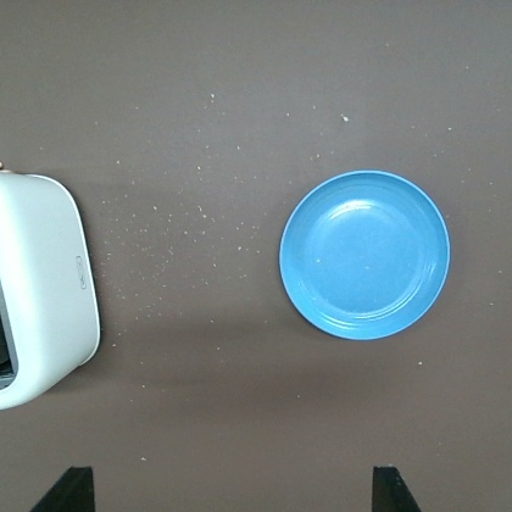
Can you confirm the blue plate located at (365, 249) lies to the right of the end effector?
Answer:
Yes.
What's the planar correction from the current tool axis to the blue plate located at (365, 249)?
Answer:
Right by 0.129 metres and up by 0.084 metres.
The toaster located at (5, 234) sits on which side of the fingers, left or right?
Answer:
Left.
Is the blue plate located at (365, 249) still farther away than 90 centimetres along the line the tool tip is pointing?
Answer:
No.
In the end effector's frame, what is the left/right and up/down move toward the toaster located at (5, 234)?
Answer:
Left by 0.216 metres and up by 0.095 metres.
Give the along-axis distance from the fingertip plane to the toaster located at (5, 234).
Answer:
Roughly 0.253 metres.
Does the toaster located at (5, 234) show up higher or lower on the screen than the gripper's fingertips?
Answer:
Higher.
